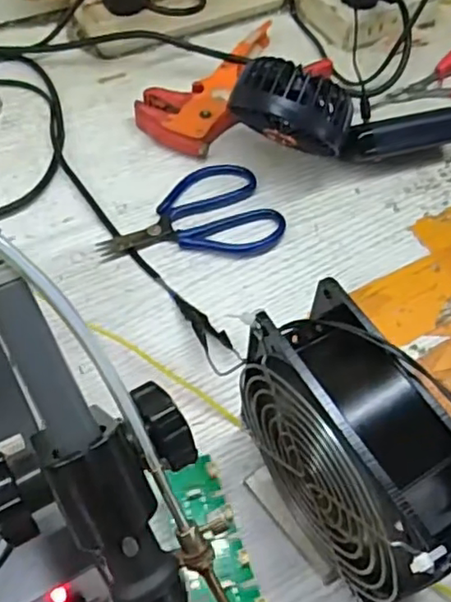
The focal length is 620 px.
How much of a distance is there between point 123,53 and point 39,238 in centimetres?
20.7

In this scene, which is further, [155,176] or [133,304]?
[155,176]

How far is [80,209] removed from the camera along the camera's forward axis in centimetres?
44.4

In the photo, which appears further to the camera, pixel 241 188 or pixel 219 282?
pixel 241 188

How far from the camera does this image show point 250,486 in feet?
1.09

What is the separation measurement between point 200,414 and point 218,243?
4.87 inches

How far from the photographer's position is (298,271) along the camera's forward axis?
42.2 cm

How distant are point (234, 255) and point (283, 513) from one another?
0.18 metres

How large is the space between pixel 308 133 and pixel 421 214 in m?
0.11

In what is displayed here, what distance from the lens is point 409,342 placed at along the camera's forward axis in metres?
0.40

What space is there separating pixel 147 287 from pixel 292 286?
0.314 feet

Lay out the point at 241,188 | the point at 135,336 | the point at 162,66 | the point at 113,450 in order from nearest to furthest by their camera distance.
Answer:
the point at 113,450 < the point at 135,336 < the point at 241,188 < the point at 162,66

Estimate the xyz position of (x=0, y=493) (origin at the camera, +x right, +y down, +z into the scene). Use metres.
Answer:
(-0.072, 0.062, 0.201)

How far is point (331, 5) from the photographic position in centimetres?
55.0

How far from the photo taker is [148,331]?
0.39m

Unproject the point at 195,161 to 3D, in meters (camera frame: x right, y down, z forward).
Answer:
(-0.022, -0.106, 0.476)

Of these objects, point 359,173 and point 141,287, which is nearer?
point 141,287

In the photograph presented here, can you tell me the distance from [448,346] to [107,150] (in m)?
0.29

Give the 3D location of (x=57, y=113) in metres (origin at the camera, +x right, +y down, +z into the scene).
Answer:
(-0.132, -0.147, 0.493)

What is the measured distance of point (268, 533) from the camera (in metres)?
0.33

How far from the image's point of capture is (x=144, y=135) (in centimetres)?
49.1

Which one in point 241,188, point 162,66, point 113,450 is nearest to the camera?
point 113,450

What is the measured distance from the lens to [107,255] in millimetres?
422
